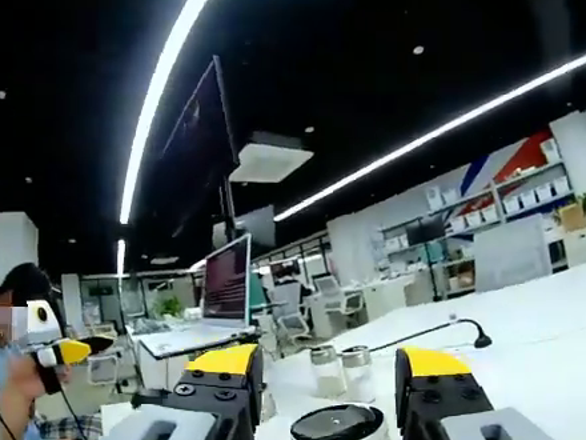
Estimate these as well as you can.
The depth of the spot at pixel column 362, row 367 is 0.4m.
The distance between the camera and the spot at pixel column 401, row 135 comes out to 3.8m.
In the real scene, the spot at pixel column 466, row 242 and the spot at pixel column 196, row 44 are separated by 5.1m, point to point.
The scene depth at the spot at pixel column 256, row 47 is 2.1m.
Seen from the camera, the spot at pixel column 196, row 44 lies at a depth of 1.9m.
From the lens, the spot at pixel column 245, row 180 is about 3.9m away.
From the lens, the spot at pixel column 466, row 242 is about 4.5m away.
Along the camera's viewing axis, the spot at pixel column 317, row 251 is 5.7m out.
